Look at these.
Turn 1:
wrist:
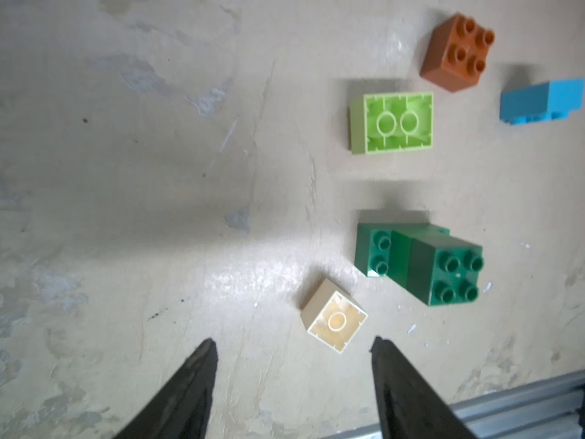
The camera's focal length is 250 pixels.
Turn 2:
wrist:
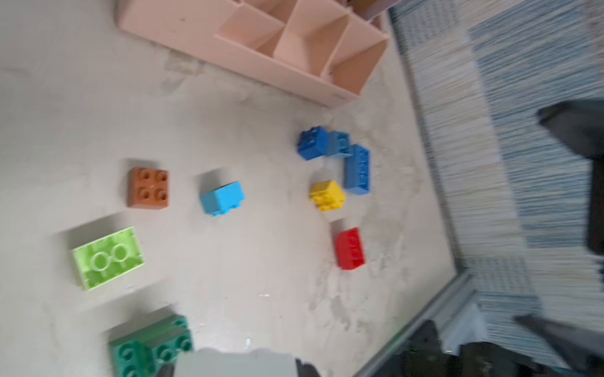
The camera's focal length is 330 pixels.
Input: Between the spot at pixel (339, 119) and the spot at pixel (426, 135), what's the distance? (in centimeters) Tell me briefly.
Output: I get 31.7 cm.
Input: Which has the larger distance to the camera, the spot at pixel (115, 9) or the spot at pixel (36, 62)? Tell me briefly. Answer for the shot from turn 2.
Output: I think the spot at pixel (115, 9).
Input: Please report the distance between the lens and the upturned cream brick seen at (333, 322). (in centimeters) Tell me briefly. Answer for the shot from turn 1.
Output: It's 17.7 cm away.
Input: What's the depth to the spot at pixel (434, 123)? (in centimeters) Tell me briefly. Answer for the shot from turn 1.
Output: About 17.0 cm from the camera.
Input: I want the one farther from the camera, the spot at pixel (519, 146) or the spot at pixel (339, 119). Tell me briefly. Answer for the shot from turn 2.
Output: Probably the spot at pixel (519, 146).
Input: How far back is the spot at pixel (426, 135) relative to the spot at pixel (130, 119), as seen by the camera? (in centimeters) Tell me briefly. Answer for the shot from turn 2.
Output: It's 48.6 cm farther away.
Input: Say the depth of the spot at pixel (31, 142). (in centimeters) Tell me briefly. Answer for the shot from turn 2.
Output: The camera is 22.1 cm from the spot at pixel (31, 142).
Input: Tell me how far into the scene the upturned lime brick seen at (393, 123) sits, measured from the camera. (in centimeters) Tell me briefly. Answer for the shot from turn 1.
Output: Close to 14.3 cm.
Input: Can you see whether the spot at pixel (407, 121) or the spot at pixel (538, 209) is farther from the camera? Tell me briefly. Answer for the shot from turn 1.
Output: The spot at pixel (538, 209) is further.
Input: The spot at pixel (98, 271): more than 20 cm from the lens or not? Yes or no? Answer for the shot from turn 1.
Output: no
